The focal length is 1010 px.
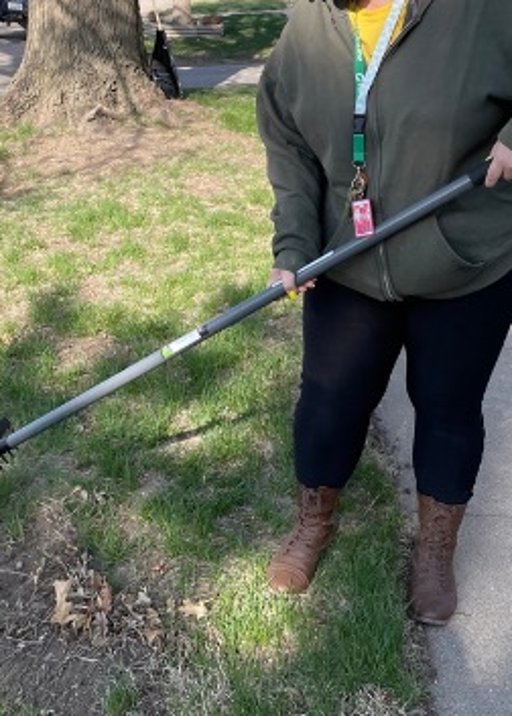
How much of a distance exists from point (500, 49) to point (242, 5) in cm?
3170

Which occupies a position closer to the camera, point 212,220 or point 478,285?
point 478,285

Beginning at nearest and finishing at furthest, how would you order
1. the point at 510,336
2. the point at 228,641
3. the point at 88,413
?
1. the point at 228,641
2. the point at 88,413
3. the point at 510,336

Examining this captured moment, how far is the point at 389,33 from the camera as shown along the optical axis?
7.02 ft

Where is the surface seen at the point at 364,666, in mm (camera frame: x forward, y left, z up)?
(2473, -252, -707)

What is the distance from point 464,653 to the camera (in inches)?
102

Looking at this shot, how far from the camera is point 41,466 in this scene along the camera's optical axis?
3.35 meters

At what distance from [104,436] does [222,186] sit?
3.69m

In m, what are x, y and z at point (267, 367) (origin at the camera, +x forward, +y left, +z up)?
(4.10, -0.04, -0.03)

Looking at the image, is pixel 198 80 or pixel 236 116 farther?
pixel 198 80

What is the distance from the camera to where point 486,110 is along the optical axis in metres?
2.20

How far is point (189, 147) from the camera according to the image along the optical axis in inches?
307

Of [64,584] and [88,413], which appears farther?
[88,413]

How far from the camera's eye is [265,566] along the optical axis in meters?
2.87

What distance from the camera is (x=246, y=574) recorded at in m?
2.84

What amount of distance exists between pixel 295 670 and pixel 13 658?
2.23 feet

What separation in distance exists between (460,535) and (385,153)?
135 cm

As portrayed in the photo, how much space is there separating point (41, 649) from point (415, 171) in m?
1.46

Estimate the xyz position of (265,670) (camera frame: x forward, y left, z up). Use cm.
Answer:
(248, -2, -72)

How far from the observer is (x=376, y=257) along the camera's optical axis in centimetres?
230

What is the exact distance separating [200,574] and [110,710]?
22.2 inches

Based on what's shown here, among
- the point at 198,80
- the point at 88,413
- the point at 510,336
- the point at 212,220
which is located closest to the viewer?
the point at 88,413

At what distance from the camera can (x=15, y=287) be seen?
4955 millimetres
